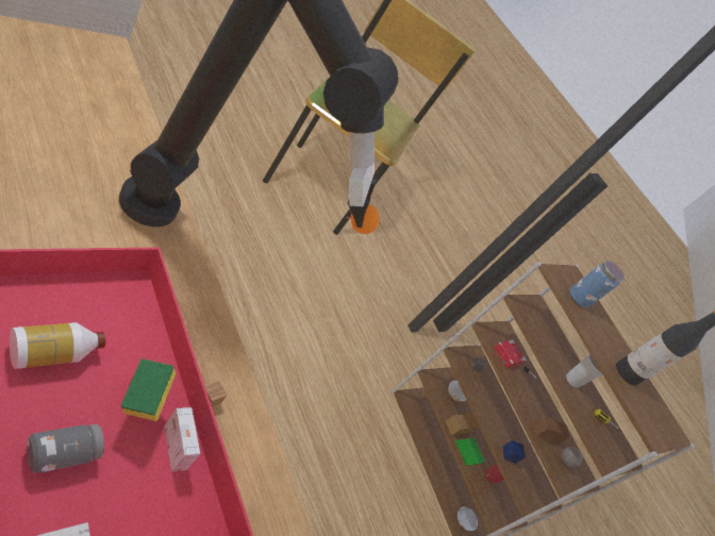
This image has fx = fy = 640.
**Question:** I wonder if pixel (115, 383) is further away from the camera than the jar seen at (64, 448). Write 1 for yes and 0 for no.
**Answer:** 1

**Question:** What's the range from the camera to the cube seen at (215, 392)?
**Answer:** About 46.9 in from the camera.

**Question:** Which is the closer of the two, pixel (153, 178) or the bottle seen at (52, 345)?
**Answer:** Closer: the bottle seen at (52, 345)

**Question:** Give me the range from the camera to the sponge seen at (148, 389).
**Answer:** Estimated at 41.6 in.

**Question:** What's the distance to pixel (185, 365) from the camera position?
**Answer:** Close to 46.9 in.

**Question:** Say the depth of pixel (150, 449).
**Answer:** 43.1 in from the camera.

**Question:** In this picture, how far from the camera is pixel (351, 83)?
**Answer:** 41.9 in from the camera.

**Question:** which one is more distant pixel (29, 292) or pixel (674, 340)
**Answer:** Pixel (674, 340) sits farther back.

